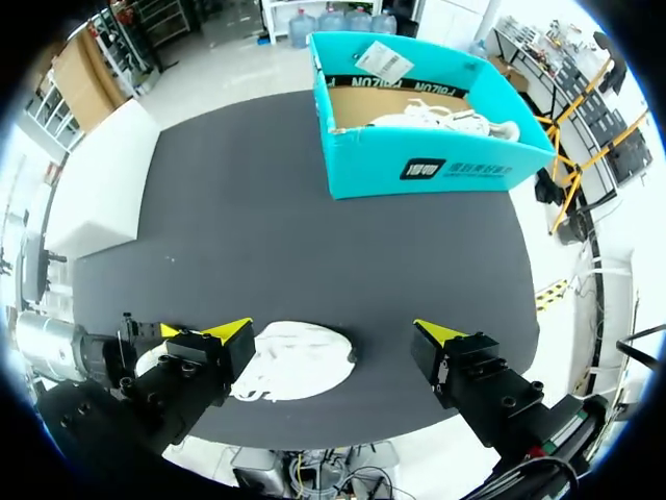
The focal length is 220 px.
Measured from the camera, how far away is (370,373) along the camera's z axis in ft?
0.92

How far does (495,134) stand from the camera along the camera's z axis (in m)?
0.30

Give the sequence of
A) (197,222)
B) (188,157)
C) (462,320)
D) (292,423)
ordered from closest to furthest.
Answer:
(292,423) → (462,320) → (197,222) → (188,157)

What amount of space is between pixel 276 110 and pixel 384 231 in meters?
0.33

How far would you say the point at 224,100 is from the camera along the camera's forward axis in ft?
1.48

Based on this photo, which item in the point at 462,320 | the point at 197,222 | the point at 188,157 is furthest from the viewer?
the point at 188,157

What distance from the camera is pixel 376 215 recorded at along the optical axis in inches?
13.22

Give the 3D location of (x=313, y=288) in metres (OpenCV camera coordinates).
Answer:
(-0.030, 0.060, 0.308)

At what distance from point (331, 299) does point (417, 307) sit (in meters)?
0.13

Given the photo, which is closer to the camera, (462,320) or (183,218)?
(462,320)

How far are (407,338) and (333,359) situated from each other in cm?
12.3

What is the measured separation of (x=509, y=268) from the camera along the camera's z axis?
0.32m

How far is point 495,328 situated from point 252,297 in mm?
413

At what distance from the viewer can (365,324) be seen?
29.6 cm

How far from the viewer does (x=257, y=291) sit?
0.998 feet

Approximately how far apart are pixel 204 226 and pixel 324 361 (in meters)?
0.28

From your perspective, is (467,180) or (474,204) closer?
(467,180)

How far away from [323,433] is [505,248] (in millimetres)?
455

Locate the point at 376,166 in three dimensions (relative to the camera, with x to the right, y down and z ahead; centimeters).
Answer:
(5.1, -9.9, 25.8)

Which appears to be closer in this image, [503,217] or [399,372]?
[399,372]

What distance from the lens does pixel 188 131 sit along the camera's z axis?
38.2 cm

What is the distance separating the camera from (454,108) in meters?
0.40

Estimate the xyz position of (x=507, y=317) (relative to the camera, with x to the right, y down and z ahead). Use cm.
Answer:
(31.8, 13.2, 29.8)
